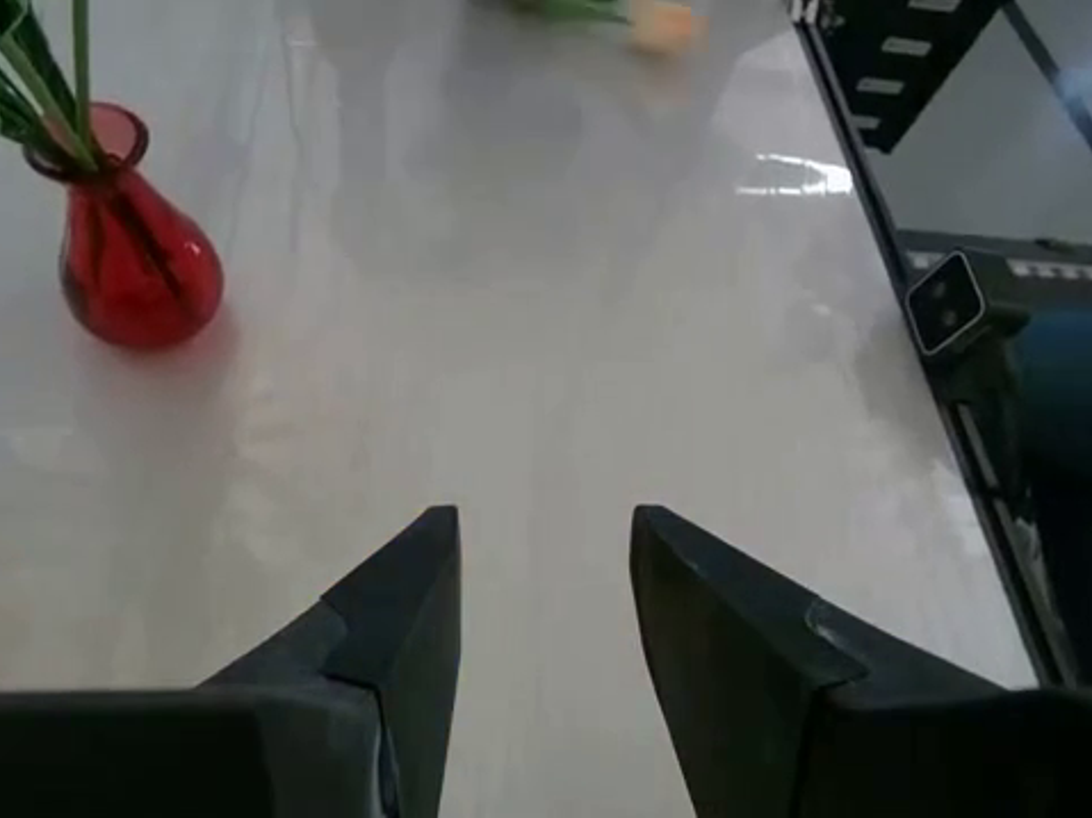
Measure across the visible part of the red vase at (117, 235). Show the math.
Real size: about 5.4 cm
Edge pixels: (60, 267), (171, 205)
Size in the image = sqrt((171 - 60)^2 + (267 - 205)^2) = 127 px
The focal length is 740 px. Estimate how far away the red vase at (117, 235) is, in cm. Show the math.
Depth = focal length * real size / size in the image = 740 * 5.4 / 127 = 31.5 cm
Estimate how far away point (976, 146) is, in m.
2.024
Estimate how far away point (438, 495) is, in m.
0.329
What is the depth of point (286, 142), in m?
0.431
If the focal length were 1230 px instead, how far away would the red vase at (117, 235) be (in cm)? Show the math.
Depth = focal length * real size / size in the image = 1230 * 5.4 / 127 = 52.3 cm
